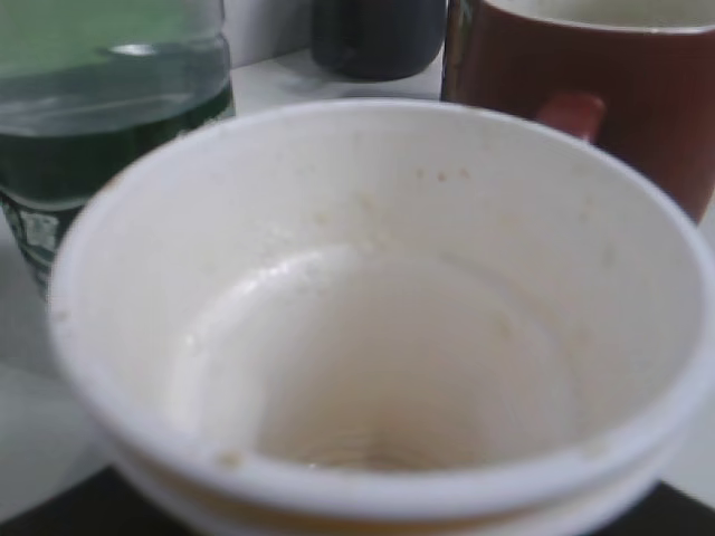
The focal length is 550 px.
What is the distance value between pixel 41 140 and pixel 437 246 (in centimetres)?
7.9

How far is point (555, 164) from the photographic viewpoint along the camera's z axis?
9.0 cm

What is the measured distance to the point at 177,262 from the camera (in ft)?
0.288

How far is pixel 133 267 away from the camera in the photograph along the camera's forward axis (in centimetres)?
7.9

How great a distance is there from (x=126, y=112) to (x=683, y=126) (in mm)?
139

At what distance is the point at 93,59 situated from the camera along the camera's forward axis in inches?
4.10

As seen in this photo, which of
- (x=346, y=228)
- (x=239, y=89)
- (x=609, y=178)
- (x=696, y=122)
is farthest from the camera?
(x=239, y=89)

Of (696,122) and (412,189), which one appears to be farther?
(696,122)

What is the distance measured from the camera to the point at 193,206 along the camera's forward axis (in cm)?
8.9

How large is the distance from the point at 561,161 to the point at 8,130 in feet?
0.336

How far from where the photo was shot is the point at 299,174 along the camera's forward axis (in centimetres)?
9.8

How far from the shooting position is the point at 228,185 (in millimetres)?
92

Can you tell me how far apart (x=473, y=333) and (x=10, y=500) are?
111mm

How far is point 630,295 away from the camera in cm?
8.0

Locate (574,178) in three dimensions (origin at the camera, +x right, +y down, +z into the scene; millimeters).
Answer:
(35, -11, 88)

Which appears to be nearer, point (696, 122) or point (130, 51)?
point (130, 51)

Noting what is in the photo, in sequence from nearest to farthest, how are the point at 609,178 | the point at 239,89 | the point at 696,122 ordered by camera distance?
1. the point at 609,178
2. the point at 696,122
3. the point at 239,89

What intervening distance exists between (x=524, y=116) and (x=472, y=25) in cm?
4.3

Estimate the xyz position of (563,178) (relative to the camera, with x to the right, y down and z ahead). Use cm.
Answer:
(3.3, -1.2, 8.9)

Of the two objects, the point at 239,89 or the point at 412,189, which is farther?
the point at 239,89

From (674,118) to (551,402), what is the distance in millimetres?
97

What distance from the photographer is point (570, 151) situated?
3.46 inches

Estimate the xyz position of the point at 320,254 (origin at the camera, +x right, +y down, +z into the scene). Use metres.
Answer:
(-0.007, 0.001, 0.105)
